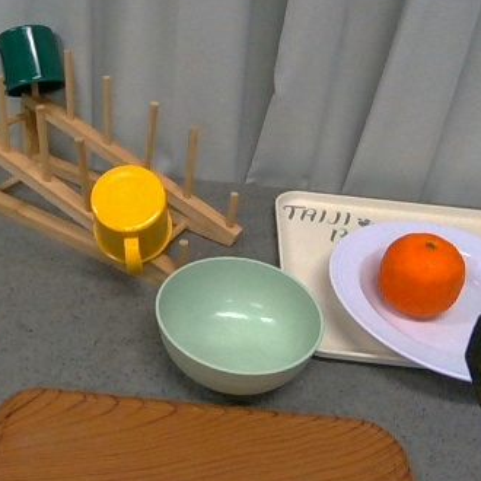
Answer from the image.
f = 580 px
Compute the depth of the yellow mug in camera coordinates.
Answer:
50.6 cm
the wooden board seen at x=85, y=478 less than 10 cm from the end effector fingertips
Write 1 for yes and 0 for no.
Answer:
0
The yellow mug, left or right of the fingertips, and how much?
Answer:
3.9 cm left
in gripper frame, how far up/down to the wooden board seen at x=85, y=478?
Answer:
27.6 cm down
